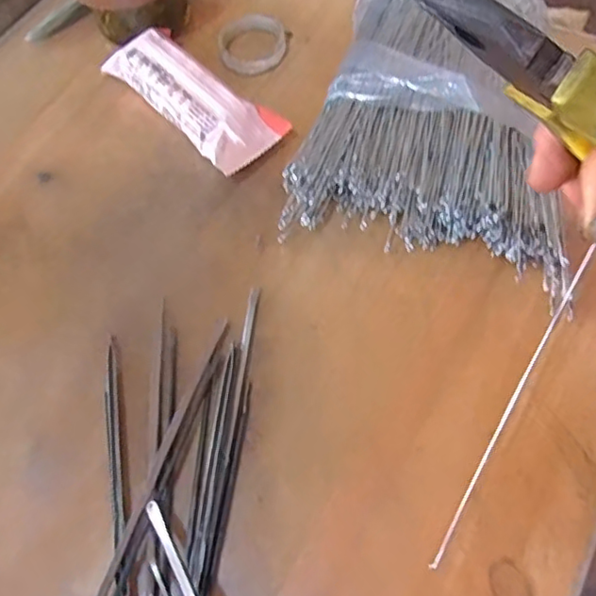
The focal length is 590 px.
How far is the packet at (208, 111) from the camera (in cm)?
36.8
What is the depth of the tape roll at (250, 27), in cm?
40.4
